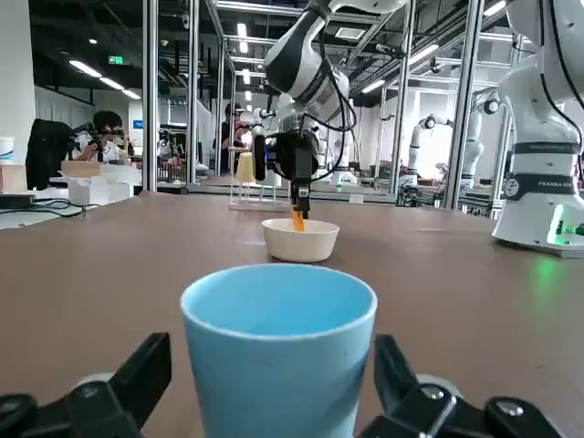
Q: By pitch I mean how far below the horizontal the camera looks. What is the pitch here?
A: 9 degrees
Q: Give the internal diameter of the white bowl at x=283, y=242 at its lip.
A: 97 millimetres
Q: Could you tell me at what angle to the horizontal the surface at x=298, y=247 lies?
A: 81 degrees
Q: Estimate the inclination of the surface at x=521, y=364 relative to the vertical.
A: 90 degrees
